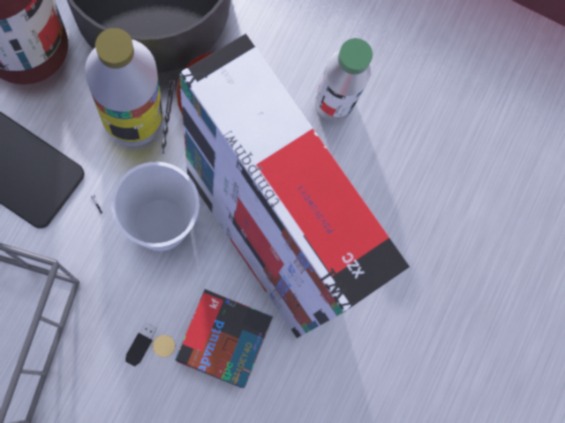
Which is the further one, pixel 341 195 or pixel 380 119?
pixel 380 119

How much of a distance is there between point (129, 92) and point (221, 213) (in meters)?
0.15

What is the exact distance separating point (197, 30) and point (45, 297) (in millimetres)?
290

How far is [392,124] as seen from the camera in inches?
36.16

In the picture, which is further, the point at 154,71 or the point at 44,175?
the point at 44,175

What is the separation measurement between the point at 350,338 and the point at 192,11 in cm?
37.6

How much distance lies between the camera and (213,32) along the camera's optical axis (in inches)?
34.52

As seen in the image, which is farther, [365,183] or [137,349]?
[365,183]

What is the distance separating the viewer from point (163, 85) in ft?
2.97

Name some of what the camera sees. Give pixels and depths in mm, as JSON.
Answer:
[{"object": "bottle", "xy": [124, 88], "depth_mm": 745}]

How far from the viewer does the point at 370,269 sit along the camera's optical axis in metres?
0.58

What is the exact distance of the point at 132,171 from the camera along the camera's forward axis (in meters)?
0.79

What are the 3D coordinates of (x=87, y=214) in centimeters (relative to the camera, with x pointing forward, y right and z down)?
(87.2, -19.3, 0.3)

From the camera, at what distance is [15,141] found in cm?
87.1

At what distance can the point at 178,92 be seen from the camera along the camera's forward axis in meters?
0.85

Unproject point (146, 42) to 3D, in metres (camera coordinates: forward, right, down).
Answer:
(0.821, -0.126, -0.158)

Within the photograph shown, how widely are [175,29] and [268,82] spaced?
1.127 ft

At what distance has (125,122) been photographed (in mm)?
812
